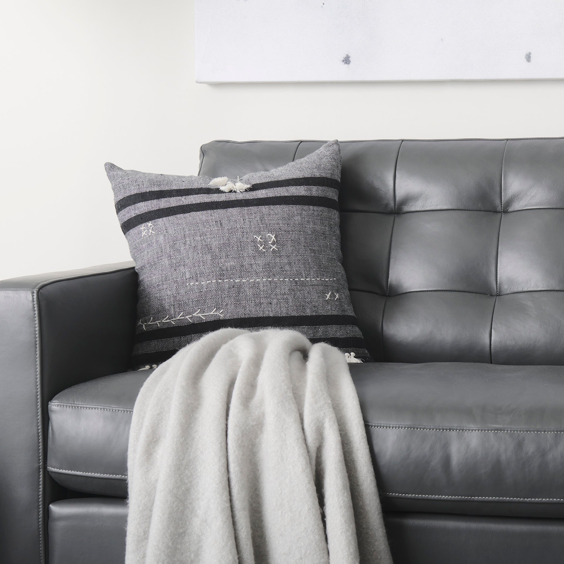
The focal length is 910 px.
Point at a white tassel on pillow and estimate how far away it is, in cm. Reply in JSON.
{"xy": [229, 185], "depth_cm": 191.8}
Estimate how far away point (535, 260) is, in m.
1.967
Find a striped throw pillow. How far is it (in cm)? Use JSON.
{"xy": [236, 253], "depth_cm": 182.6}
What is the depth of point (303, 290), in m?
1.833
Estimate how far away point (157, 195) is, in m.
1.889
